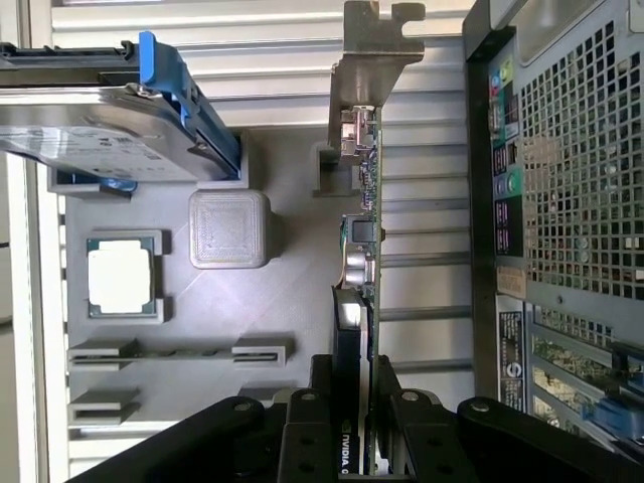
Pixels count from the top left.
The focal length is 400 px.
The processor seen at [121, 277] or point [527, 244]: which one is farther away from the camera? The processor seen at [121, 277].
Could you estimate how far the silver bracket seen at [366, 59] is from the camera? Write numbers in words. Twelve centimetres.
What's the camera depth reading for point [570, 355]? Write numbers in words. Twenty-one centimetres.
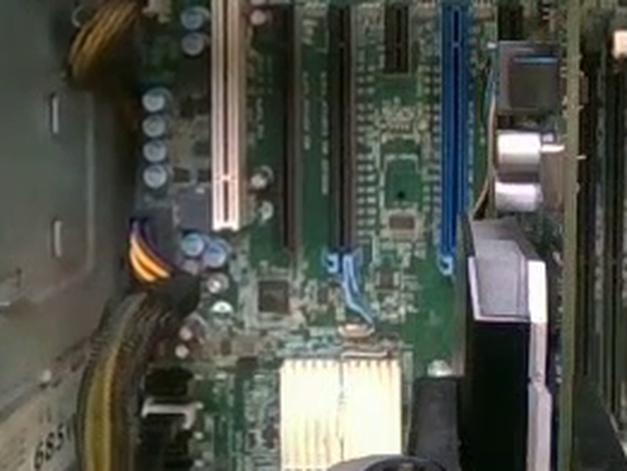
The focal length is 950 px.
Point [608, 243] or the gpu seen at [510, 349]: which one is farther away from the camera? Point [608, 243].
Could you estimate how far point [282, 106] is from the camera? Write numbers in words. Thirty-five centimetres.
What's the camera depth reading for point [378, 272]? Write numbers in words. Thirty-five centimetres.
